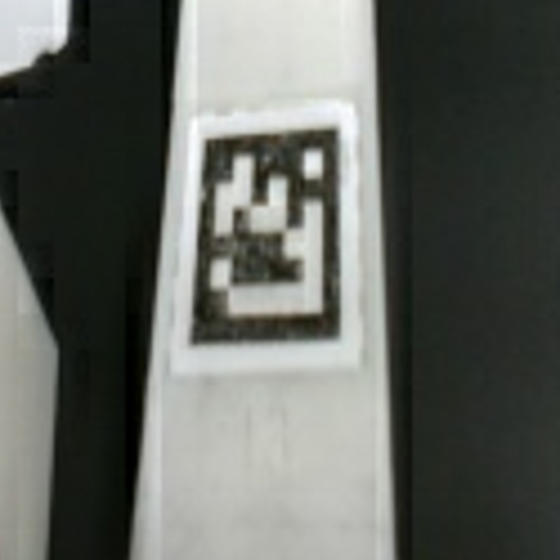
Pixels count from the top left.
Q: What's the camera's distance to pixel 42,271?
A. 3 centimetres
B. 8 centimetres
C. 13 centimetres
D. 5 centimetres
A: C. 13 centimetres
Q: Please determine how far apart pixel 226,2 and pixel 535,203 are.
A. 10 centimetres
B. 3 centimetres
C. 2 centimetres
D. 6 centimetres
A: D. 6 centimetres
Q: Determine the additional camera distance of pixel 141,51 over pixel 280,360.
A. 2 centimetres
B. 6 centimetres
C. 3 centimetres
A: B. 6 centimetres
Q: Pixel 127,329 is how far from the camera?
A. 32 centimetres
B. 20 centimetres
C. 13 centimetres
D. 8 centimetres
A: C. 13 centimetres
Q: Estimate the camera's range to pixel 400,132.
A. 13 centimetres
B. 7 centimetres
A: A. 13 centimetres
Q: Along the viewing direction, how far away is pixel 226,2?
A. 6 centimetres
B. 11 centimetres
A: B. 11 centimetres
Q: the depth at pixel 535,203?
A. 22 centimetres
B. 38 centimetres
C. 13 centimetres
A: C. 13 centimetres
